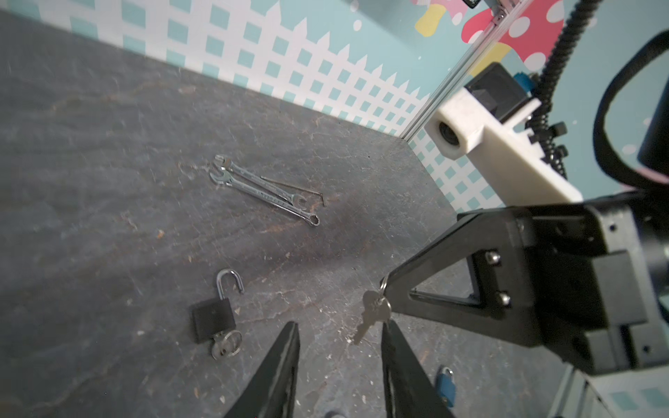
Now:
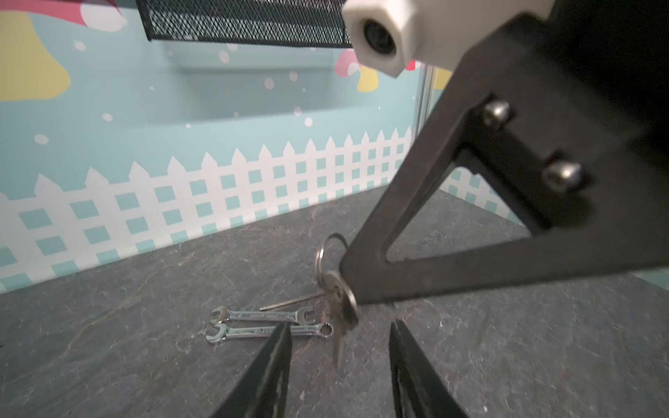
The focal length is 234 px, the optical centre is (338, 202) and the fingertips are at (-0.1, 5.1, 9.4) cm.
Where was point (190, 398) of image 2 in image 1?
[193, 215]
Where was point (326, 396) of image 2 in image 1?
[305, 262]
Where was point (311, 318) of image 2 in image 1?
[303, 206]
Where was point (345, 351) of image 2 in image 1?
[324, 241]
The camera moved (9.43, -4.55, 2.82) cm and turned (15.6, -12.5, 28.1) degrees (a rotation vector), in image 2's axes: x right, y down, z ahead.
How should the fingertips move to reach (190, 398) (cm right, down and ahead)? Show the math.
In image 1: (193, 215)
Lens distortion: small
With the camera's turn undone = (193, 215) rotated by (-15.6, 12.5, -28.1) degrees = (283, 330)
Parallax in x = 283 - 190 = 93 px
Pixels from centre = 283 - 338 = -55 px
Depth = (focal length * move right - pixels from centre * move ahead) / parallax = (234 * 9.43 - (-55) * 2.82) / 93 = (2206.62 - (-155.1)) / 93 = 2361.72 / 93 = 25.4 cm
Right of the camera: about -16.2 cm
Down from the camera: about 20.0 cm
Offset = (right, down, depth) - fingertips = (-16.2, 20.0, 25.4) - (-0.1, 5.1, 9.4) = (-16.1, 14.9, 16.0) cm
Between the fingers? no
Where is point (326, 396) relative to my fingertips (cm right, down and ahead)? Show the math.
In image 1: (305, 262)
Lens distortion: small
With the camera's turn undone = (305, 262) rotated by (-15.6, 12.5, -28.1) degrees = (407, 332)
Parallax in x = 407 - 326 = 81 px
Pixels from centre = 407 - 338 = 69 px
Depth = (focal length * move right - pixels from centre * move ahead) / parallax = (234 * 9.43 - 69 * 2.82) / 81 = (2206.62 - 194.58) / 81 = 2012.04 / 81 = 24.8 cm
Right of the camera: about -1.3 cm
Down from the camera: about 19.3 cm
Offset = (right, down, depth) - fingertips = (-1.3, 19.3, 24.8) - (-0.1, 5.1, 9.4) = (-1.2, 14.2, 15.4) cm
Between the fingers? no
